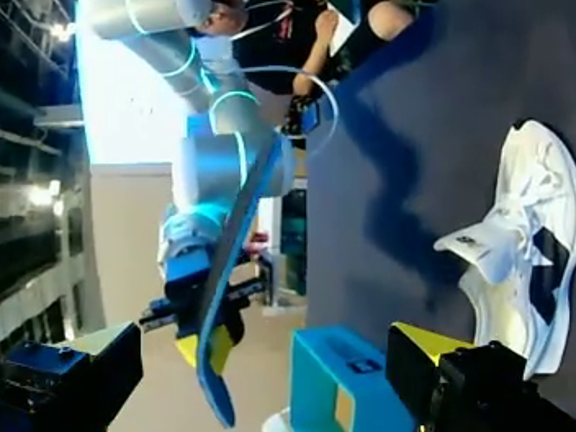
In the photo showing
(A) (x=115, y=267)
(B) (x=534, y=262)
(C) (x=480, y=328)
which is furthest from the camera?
(A) (x=115, y=267)

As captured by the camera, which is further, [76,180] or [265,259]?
[76,180]

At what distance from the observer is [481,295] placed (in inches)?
12.73

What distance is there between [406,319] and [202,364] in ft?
1.54

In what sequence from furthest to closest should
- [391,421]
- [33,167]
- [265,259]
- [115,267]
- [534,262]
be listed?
1. [33,167]
2. [115,267]
3. [265,259]
4. [391,421]
5. [534,262]

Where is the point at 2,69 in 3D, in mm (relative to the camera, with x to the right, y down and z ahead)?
(-4395, -2227, 3630)

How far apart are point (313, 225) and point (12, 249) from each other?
5.84m

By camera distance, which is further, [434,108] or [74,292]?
[74,292]

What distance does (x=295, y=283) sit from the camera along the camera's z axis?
209.3 centimetres

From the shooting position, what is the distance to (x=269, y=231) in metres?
1.98

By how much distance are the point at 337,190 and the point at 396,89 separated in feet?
1.17

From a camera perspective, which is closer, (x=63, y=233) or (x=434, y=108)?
(x=434, y=108)

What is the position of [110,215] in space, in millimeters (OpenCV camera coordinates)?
(-1267, 5, 2252)

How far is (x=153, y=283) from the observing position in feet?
8.01

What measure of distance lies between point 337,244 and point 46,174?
6.50 m

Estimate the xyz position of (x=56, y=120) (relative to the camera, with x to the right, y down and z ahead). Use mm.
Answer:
(-4065, -1655, 4943)

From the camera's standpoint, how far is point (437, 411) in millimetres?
72

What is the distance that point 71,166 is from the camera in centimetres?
561.6

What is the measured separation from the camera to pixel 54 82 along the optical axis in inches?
201.50

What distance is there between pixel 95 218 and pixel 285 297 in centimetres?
145.8

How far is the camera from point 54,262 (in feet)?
19.00

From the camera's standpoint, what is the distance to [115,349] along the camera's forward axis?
8.5 centimetres

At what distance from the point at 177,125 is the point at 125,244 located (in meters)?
0.99
